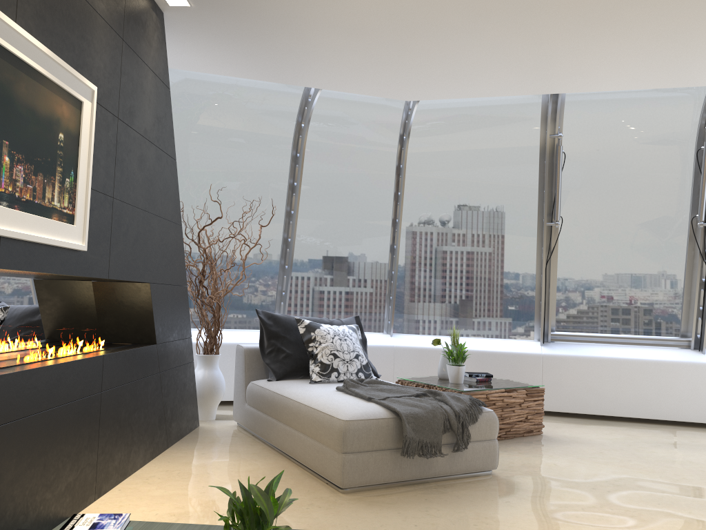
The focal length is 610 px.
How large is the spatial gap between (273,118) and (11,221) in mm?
4096

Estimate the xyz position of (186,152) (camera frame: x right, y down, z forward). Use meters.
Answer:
(-1.66, -1.12, 6.09)

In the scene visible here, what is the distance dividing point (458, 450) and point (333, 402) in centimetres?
82

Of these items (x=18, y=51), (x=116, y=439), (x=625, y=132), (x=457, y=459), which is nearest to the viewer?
(x=18, y=51)

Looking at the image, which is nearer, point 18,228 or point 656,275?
point 18,228

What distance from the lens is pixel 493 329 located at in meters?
6.88

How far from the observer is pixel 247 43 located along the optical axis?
438cm

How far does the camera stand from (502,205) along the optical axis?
656 cm

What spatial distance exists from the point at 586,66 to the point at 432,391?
2.67 metres

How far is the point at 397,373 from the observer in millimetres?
6625

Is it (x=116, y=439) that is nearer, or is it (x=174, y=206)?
(x=116, y=439)

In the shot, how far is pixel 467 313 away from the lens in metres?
6.92

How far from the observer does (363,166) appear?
663cm

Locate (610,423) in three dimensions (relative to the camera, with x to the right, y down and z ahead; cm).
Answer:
(251, 154, 596)

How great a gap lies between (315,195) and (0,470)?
15.0ft

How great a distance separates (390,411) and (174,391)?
5.56 ft

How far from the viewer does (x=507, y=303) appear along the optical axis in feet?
22.2

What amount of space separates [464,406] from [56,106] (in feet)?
9.27

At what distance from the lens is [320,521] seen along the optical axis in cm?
302

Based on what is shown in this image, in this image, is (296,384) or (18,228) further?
(296,384)

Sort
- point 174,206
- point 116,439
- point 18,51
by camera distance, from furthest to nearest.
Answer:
point 174,206 > point 116,439 > point 18,51

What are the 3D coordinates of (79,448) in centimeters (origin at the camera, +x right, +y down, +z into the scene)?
(-134, 90, 299)

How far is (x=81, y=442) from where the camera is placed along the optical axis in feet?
9.89
